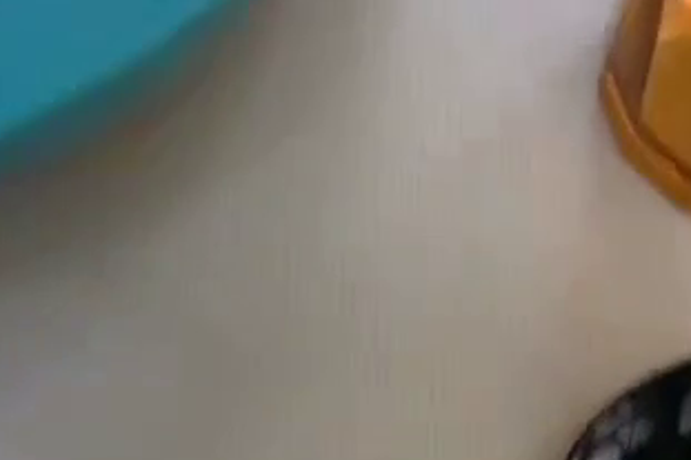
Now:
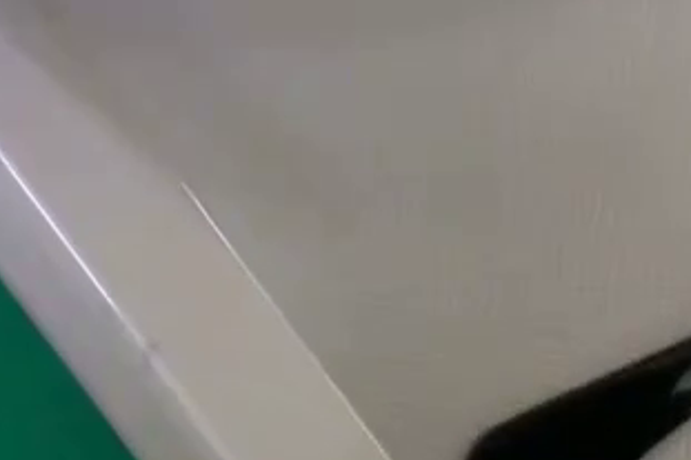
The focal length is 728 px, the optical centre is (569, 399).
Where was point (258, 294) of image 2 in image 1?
out of view
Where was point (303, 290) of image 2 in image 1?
out of view
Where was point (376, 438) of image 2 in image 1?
out of view
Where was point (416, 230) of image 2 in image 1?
out of view
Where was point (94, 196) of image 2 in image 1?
out of view
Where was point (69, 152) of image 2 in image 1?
out of view
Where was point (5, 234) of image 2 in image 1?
out of view
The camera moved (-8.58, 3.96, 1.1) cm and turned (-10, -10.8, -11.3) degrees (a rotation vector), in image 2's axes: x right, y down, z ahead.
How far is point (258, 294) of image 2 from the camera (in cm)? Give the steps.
In image 1: out of view, so can't triangulate
Depth: about 11.4 cm
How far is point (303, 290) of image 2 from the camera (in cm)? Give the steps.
In image 1: out of view, so can't triangulate
Depth: about 11.3 cm
